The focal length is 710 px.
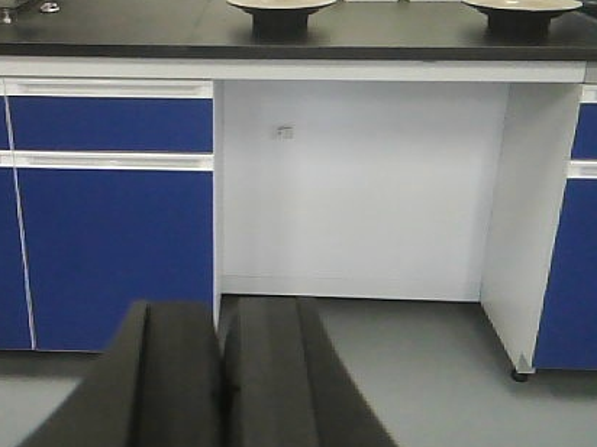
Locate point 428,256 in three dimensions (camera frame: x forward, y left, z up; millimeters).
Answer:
(1872, -323, -82)

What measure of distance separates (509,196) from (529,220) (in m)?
0.119

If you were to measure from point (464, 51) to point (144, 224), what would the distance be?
0.685 m

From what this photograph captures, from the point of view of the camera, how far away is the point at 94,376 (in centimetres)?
8.9

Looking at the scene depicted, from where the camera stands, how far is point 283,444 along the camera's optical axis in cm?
8.0

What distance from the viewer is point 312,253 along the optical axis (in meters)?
1.858

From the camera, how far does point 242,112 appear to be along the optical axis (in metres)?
1.689

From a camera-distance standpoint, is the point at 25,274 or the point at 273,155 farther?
the point at 273,155

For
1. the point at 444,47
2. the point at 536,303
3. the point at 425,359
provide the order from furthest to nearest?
the point at 425,359 → the point at 536,303 → the point at 444,47

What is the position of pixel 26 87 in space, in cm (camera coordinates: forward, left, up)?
(128.4, 50.6, 25.3)

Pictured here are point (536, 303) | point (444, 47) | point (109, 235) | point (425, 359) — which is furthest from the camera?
point (425, 359)

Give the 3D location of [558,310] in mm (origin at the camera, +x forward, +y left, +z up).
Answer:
(1532, -515, -171)

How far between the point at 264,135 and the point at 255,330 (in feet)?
5.358

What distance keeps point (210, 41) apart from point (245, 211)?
602 millimetres

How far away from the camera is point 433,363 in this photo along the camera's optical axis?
1714 millimetres

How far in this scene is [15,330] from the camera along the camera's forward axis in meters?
1.509

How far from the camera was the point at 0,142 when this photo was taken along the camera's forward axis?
52.25 inches

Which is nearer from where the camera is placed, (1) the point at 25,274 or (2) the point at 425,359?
(1) the point at 25,274

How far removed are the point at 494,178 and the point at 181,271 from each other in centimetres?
80.2

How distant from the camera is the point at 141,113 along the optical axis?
1.316 m

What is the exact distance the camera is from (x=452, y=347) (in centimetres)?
177.2

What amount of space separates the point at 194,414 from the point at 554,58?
4.340 ft

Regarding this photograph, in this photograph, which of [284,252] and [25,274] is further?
[284,252]
